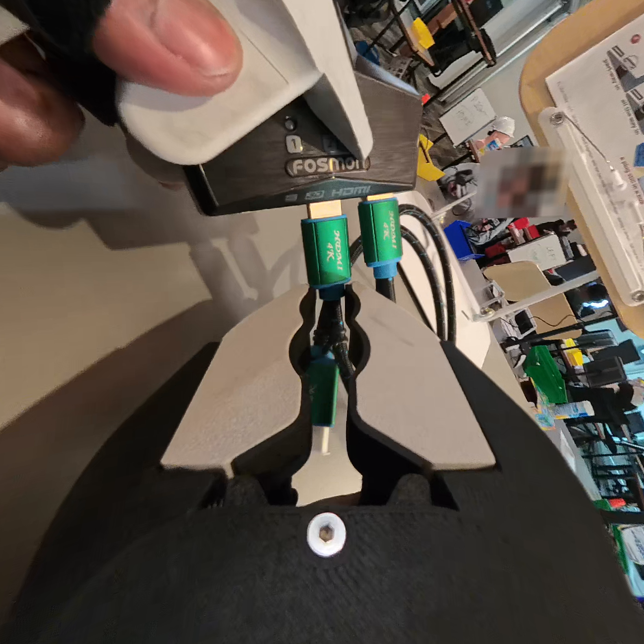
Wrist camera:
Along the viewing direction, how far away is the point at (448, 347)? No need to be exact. 9cm
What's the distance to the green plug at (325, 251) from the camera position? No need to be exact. 12cm
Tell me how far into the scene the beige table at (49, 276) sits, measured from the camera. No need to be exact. 12cm
